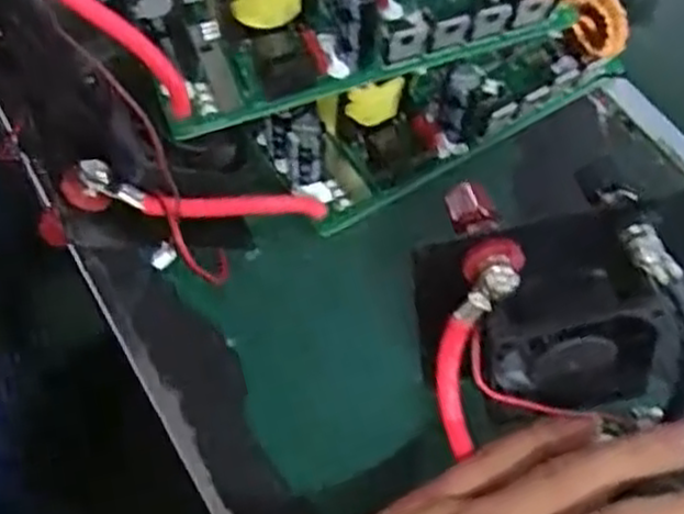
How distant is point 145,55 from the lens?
0.303 metres

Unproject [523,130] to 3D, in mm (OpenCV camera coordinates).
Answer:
(91, -64, 404)

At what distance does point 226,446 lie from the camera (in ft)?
1.073

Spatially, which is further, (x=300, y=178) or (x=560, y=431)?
(x=300, y=178)

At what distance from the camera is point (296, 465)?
0.327 m

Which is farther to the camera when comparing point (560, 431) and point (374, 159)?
point (374, 159)

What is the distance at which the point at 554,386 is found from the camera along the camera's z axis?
293mm

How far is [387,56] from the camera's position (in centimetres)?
33.2

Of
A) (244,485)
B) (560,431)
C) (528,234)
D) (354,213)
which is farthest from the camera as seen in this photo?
(354,213)

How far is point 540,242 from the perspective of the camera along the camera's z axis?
265 mm

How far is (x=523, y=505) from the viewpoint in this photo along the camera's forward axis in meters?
0.274

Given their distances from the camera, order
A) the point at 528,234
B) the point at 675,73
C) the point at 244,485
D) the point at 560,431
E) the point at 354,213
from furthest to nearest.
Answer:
the point at 675,73, the point at 354,213, the point at 244,485, the point at 560,431, the point at 528,234

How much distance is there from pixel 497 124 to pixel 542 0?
64 millimetres

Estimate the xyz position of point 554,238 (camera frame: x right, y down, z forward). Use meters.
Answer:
(0.070, -0.006, 0.264)

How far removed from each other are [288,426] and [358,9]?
0.556 feet

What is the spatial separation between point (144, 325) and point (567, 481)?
18.4 centimetres

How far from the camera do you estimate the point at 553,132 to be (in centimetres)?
40.1

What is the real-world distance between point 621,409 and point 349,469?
10.8cm

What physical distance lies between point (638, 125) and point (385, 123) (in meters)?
0.141

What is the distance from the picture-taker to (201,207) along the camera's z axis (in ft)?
1.069

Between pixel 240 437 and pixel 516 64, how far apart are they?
0.233 metres

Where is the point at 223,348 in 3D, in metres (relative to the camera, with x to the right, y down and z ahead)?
(-0.050, 0.039, 0.343)

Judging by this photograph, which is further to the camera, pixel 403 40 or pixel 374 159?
pixel 374 159
